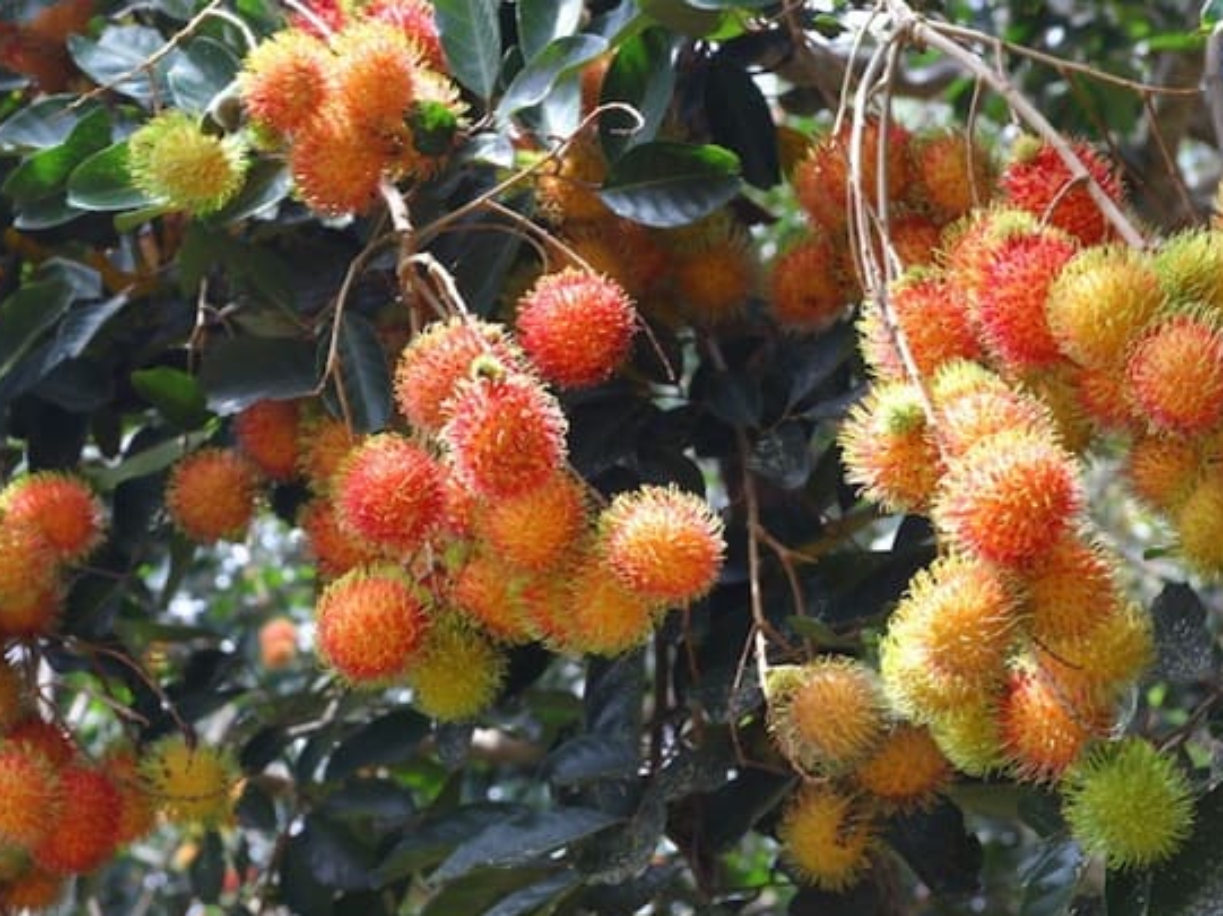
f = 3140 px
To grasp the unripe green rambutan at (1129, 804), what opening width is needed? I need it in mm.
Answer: 43 mm.
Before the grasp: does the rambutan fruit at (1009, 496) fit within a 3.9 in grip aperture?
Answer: Yes.
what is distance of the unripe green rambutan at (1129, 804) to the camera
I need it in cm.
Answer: 110.4 cm.
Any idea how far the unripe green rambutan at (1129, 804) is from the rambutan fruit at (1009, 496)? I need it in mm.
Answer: 131 mm.
